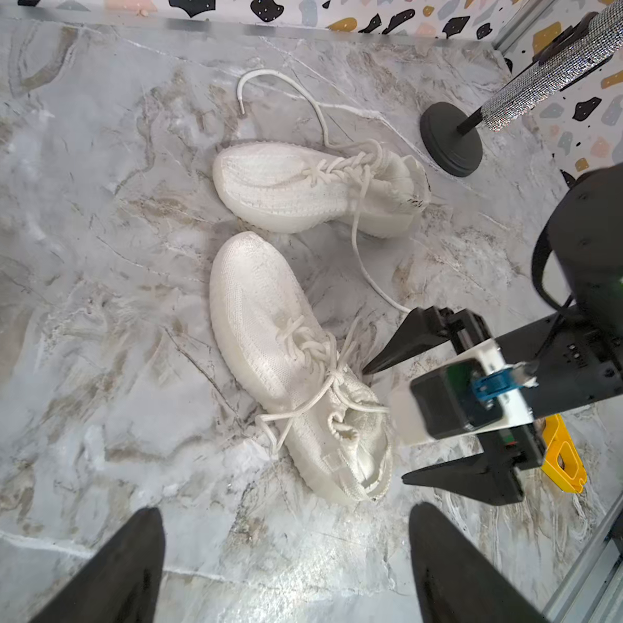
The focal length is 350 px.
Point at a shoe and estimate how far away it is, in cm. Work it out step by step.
Location: (283, 357)
Edges: (236, 234), (372, 499)
Span in pixels = sqrt((372 - 236)**2 + (499 - 234)**2) = 298 px
Actual span ~ 23.1 cm
Depth = focal length * actual span / span in pixels = 350 * 23.1 / 298 = 27.1 cm
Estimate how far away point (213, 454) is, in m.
0.28
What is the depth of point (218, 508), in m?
0.28
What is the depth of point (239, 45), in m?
0.41
